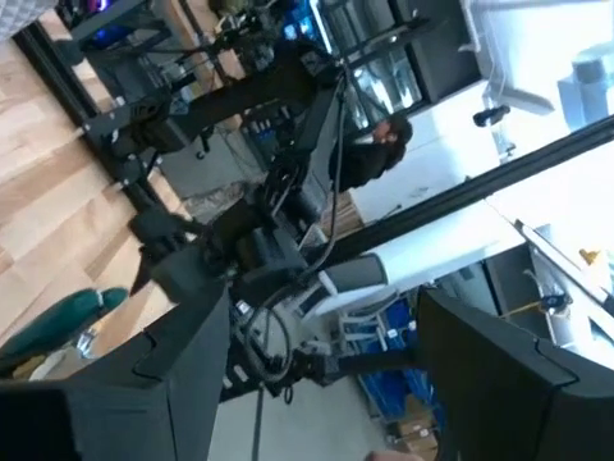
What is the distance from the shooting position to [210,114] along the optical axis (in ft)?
2.200

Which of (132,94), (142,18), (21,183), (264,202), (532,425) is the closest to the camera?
(532,425)

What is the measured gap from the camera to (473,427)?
0.257 ft

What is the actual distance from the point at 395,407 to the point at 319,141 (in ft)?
18.068

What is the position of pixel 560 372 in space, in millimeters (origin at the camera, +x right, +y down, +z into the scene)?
(39, 22, 64)

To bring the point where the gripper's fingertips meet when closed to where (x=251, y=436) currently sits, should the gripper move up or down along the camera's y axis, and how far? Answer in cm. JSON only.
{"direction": "down", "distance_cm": 122.6}

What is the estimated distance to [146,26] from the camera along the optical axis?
2.584 meters

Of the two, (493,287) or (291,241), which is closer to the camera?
(291,241)

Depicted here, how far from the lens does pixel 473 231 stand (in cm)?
435.3

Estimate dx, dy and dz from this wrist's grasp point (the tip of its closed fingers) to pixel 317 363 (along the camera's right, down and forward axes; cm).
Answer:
(1.6, 27.5, 81.0)

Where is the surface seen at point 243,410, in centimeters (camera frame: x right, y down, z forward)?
(-39.4, 111.5, 254.0)

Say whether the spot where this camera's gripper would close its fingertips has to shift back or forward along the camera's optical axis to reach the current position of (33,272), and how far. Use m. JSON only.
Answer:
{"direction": "forward", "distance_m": 0.373}

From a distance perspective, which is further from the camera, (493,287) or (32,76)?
(493,287)

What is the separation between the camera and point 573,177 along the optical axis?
3606 millimetres

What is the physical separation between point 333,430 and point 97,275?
12.202ft

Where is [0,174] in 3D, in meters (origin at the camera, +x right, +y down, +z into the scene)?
(-0.380, -0.069, 0.499)

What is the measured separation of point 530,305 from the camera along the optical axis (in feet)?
16.692

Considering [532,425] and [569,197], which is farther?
[569,197]

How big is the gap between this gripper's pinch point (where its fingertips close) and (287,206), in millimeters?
357

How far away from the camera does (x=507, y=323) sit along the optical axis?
3.20 inches

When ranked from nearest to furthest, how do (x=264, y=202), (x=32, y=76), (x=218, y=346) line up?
(x=218, y=346), (x=264, y=202), (x=32, y=76)

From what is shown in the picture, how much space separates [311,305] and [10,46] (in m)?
2.463

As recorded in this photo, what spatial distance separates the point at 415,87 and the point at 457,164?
109.8cm

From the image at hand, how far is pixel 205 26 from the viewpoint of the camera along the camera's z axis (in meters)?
2.157

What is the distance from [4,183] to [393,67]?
5.272 metres

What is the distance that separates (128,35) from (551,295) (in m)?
5.141

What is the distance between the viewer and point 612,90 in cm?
249.7
